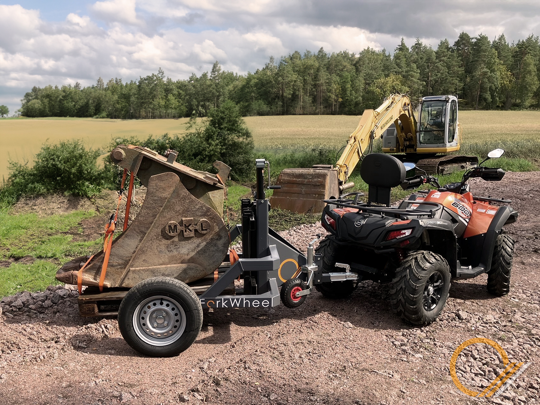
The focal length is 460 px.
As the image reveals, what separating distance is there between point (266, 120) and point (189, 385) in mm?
48978

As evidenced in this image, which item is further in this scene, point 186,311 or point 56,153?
point 56,153

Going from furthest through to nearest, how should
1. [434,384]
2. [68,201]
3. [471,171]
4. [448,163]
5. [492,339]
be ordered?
[448,163] → [68,201] → [471,171] → [492,339] → [434,384]

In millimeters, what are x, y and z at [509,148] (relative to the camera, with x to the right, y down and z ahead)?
(11544, -2591, 22219)

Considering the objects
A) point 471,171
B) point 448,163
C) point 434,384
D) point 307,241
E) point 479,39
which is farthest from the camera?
point 479,39

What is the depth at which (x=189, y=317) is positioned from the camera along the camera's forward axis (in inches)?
158

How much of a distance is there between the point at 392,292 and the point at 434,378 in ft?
3.57

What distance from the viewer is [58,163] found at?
13344 millimetres

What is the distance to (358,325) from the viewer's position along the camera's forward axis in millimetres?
4750

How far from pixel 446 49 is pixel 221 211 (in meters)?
80.8

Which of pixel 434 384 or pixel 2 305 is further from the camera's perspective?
pixel 2 305

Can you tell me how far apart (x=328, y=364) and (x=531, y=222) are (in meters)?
7.34

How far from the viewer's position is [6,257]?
847 cm

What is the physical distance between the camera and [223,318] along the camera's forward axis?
16.3 feet

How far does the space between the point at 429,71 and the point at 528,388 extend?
71.4 meters

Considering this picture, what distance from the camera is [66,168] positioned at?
13.4 meters

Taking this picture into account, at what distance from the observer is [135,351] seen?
13.7 ft

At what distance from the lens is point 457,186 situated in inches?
229

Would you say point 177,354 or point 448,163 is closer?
point 177,354

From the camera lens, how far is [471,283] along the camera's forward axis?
20.1 feet

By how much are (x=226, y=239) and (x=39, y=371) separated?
1951 millimetres

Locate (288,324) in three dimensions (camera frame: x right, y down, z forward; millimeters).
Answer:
(195, 1266, 4789)

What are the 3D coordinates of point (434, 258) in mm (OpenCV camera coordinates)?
(1676, 574, 4695)
